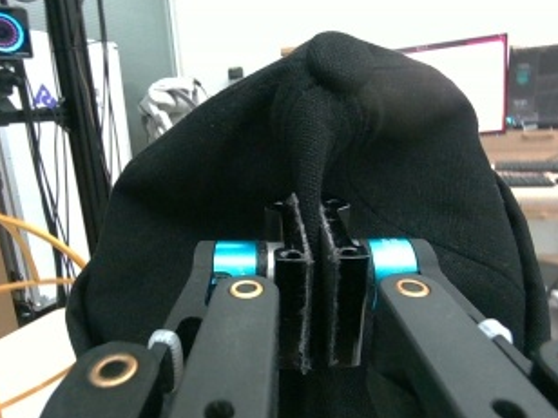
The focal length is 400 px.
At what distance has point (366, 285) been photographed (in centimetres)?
8.4

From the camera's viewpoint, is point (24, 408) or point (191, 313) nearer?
point (191, 313)

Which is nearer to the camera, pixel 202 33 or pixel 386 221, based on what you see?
pixel 386 221

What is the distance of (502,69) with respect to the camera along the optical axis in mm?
1510

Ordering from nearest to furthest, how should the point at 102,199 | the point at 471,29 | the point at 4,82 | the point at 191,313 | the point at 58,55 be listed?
the point at 191,313, the point at 4,82, the point at 58,55, the point at 102,199, the point at 471,29

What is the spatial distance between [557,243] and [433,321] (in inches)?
80.46

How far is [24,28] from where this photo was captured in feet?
3.40

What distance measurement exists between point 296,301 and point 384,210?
5.6 centimetres

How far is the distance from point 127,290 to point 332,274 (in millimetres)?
90

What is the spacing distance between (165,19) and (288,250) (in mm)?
4185

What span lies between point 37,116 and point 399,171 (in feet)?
4.41

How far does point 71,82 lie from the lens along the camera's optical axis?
124.5 centimetres

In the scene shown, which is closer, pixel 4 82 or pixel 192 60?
pixel 4 82

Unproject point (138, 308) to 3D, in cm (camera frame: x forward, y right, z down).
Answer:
(14.1, -5.1, 3.6)

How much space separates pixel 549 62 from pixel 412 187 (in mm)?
1782

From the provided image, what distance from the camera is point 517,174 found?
1488 mm

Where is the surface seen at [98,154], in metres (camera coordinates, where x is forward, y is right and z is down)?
(1.336, -0.625, -0.188)

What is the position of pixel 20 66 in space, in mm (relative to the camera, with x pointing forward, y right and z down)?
(1099, -745, -413)

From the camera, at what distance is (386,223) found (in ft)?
0.42

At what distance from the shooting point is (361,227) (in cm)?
12.8

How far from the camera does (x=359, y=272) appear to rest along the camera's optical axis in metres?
0.08

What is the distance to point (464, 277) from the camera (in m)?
0.12

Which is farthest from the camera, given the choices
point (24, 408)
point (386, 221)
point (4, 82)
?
point (4, 82)
